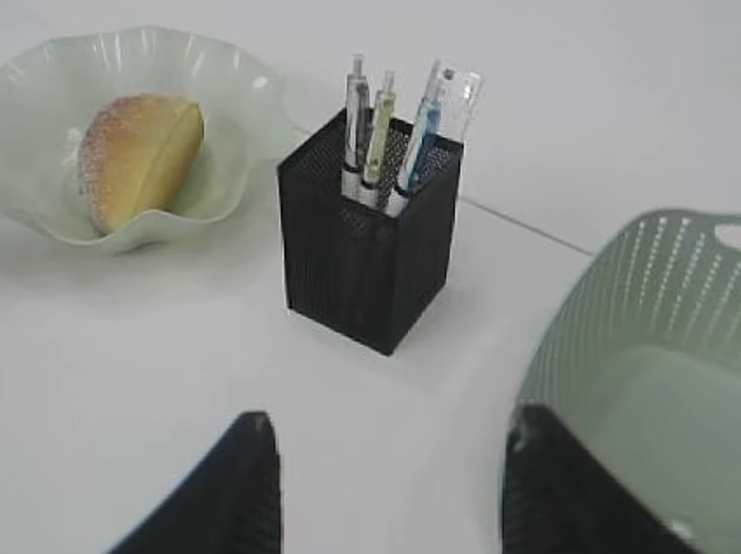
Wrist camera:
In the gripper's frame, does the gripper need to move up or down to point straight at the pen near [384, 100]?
Down
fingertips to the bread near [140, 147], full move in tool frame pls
Left: 5.6 inches, down: 3.3 inches, forward: 16.0 inches
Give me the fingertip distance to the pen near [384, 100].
13.8 inches
